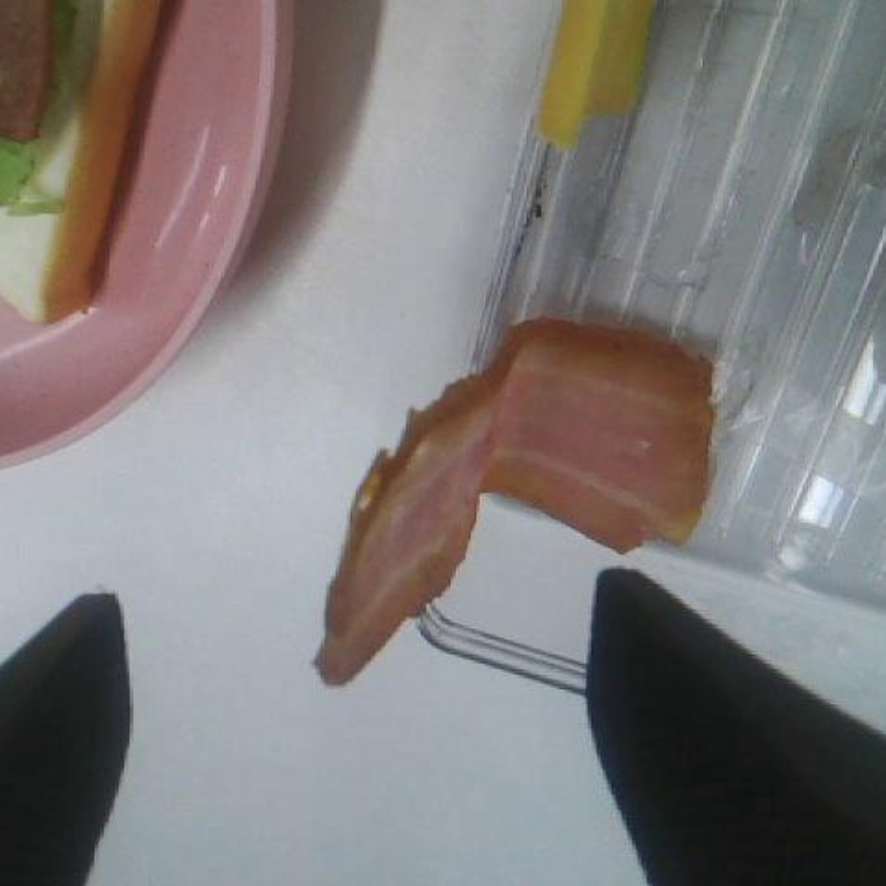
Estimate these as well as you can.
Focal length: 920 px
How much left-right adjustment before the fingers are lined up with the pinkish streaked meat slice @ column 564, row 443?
0.050 m right to line up with the pinkish streaked meat slice @ column 564, row 443.
